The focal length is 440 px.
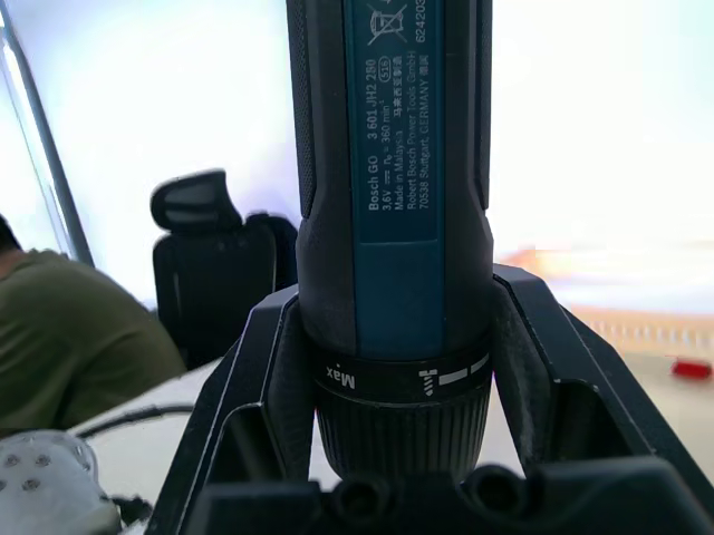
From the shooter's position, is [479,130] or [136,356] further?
[136,356]

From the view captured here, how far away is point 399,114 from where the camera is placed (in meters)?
0.064

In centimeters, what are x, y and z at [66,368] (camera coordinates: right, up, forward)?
(-55.3, -19.7, 81.7)

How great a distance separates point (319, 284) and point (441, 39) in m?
0.042

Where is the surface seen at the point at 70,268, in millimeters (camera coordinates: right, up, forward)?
(-589, -7, 886)

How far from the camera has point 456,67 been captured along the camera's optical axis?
0.063 meters

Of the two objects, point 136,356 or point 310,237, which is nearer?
point 310,237

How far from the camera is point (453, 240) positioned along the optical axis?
0.069 metres

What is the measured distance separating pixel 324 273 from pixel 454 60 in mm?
38

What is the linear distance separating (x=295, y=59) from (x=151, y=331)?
3.201ft

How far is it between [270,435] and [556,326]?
1.81 inches

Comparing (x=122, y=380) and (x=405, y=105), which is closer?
(x=405, y=105)

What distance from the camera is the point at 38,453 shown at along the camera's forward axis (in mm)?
207

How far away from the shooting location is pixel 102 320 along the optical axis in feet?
2.826

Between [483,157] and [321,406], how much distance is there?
0.180 ft

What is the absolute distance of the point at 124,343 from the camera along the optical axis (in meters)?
0.870

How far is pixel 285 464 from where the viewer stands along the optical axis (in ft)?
0.213

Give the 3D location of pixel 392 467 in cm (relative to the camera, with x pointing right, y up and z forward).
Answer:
(0.7, -3.8, 8.2)

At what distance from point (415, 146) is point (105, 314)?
961 mm

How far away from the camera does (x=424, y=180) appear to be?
66 mm

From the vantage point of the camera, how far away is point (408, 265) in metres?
0.069
